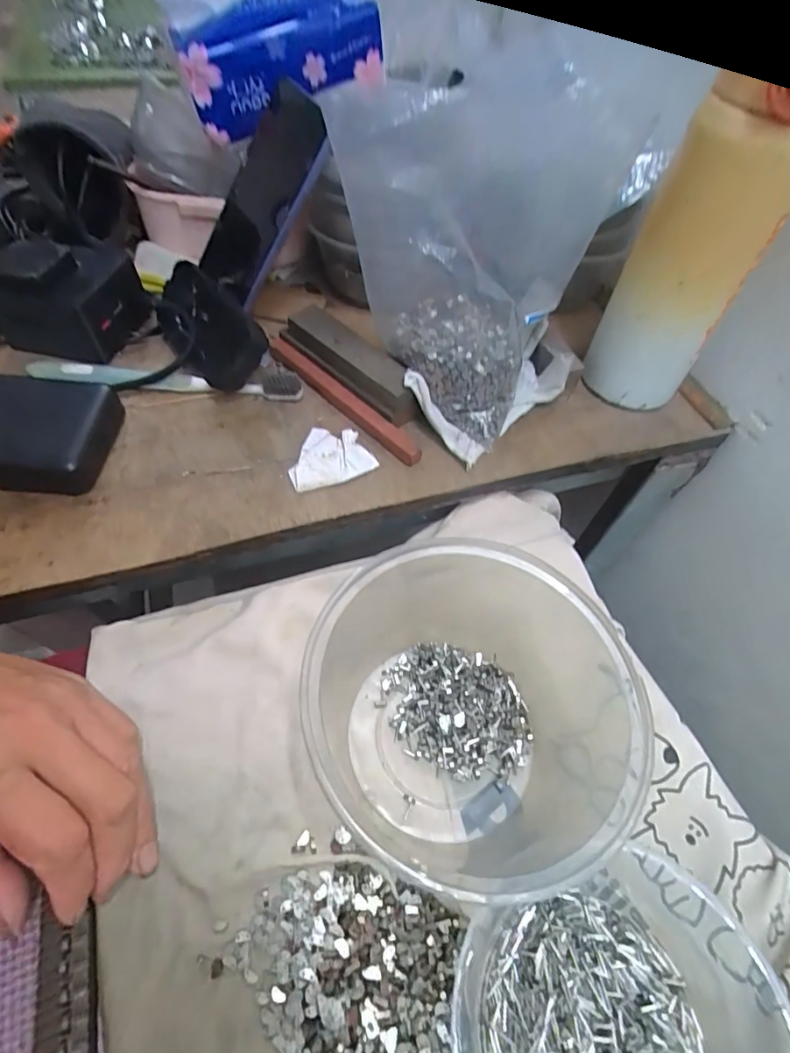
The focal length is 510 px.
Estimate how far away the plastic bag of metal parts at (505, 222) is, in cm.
33.0
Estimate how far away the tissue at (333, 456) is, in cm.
32.6
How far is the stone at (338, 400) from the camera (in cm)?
35.3
